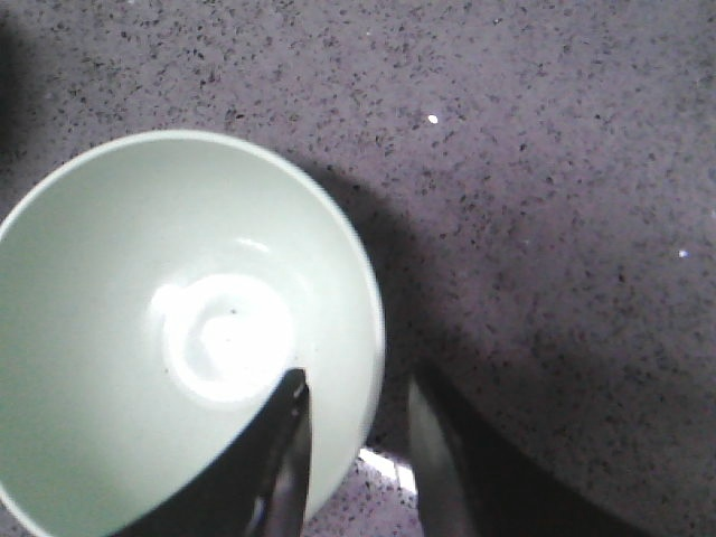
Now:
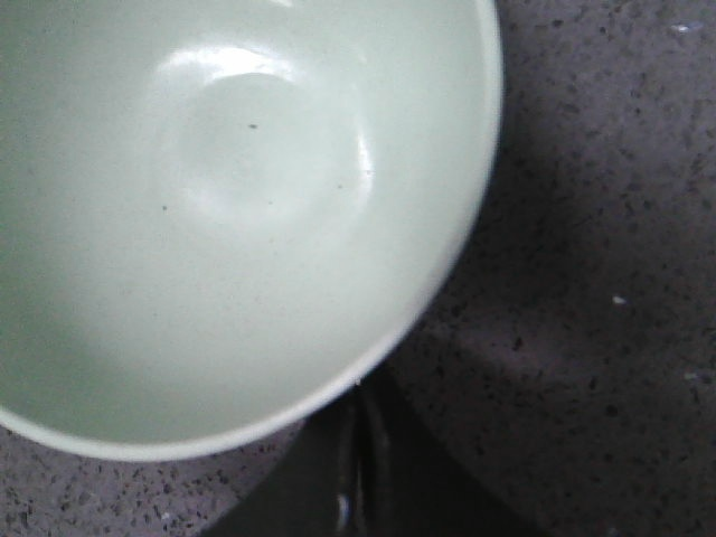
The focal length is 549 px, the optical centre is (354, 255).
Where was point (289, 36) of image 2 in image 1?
[252, 253]
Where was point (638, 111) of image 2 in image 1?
[496, 302]
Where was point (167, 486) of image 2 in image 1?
out of view
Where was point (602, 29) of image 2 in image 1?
[471, 243]
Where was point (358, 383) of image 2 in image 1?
on the gripper
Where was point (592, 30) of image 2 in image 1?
[464, 243]
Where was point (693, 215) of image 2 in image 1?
[534, 377]
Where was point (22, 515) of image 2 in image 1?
out of view
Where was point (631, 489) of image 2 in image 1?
out of view
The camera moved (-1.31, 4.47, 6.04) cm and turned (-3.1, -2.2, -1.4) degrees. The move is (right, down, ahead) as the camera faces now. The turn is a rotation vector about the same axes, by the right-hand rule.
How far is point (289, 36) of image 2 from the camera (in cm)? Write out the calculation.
In image 1: (252, 253)
Lens distortion: small
With the camera's turn undone = (252, 253) rotated by (3.1, 2.2, 1.4) degrees = (274, 221)
Shift in y = 221 - 36 = 185 px
Pixels from centre = 221 - 255 = -34 px
Depth = (focal length * move down - pixels from centre * move ahead) / shift = (549 * 4.47 - (-34) * 6.04) / 185 = (2454.03 - (-205.36)) / 185 = 2659.39 / 185 = 14.4 cm
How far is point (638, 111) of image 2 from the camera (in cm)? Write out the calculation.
In image 1: (496, 302)
Lens distortion: small
With the camera's turn undone = (496, 302) rotated by (3.1, 2.2, 1.4) degrees = (517, 276)
Shift in y = 276 - 111 = 165 px
Pixels from centre = 276 - 255 = 21 px
Depth = (focal length * move down - pixels from centre * move ahead) / shift = (549 * 4.47 - 21 * 6.04) / 165 = (2454.03 - 126.84) / 165 = 2327.19 / 165 = 14.1 cm
